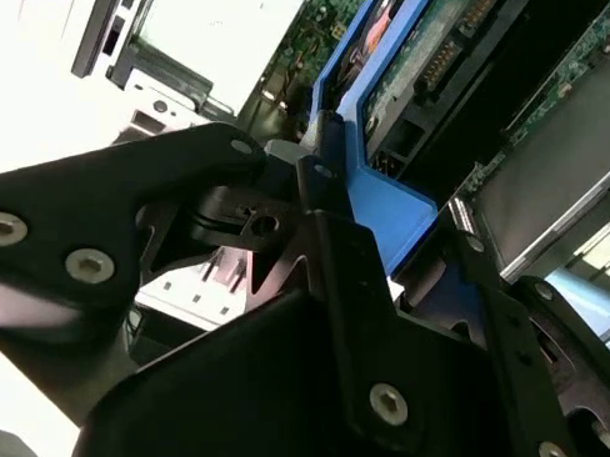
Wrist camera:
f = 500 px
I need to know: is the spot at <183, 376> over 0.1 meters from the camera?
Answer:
Nope
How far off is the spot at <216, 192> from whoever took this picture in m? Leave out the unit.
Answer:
0.103
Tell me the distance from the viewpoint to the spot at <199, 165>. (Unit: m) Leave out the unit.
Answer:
0.098
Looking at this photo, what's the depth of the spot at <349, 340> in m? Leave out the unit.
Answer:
0.073
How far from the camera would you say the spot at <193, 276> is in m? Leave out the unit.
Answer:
0.633
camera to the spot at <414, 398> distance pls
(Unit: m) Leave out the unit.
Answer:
0.070
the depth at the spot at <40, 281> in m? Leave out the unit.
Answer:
0.066
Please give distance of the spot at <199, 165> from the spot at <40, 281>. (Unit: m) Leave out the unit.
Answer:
0.040
